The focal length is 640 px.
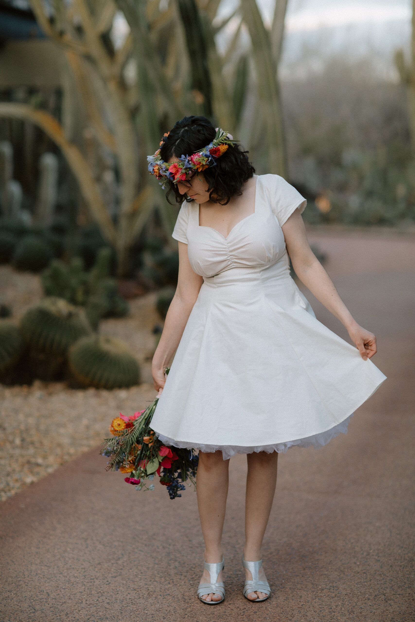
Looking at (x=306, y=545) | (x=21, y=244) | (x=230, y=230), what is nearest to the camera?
(x=230, y=230)

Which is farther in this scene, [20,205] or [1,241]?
[20,205]

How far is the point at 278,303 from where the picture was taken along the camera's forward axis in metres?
2.47

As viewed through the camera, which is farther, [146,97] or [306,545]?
[146,97]

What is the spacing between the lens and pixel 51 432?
4.61 metres

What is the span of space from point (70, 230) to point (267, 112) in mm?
4170

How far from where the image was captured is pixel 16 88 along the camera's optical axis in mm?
13938

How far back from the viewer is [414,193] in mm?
17500

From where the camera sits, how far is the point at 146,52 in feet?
20.1

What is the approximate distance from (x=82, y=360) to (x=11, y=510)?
211 cm

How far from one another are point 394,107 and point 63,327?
2756cm

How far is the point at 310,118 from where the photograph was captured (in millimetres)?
31766

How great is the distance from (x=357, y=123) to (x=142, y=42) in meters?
27.1

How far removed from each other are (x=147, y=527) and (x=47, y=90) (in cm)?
1264

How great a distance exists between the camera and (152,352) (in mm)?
6594

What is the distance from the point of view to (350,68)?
3816 cm

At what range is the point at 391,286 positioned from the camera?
974cm

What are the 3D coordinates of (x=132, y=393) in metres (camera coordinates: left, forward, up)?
(0.65, 5.44, -0.71)

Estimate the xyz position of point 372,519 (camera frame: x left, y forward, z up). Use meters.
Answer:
(-0.84, 3.25, -1.07)

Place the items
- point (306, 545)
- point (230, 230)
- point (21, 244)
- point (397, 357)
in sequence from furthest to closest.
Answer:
point (21, 244), point (397, 357), point (306, 545), point (230, 230)

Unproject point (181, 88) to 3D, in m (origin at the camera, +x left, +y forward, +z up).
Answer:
(0.32, 7.70, 2.70)

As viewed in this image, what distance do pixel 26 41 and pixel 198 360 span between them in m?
11.7

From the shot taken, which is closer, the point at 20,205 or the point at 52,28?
the point at 52,28
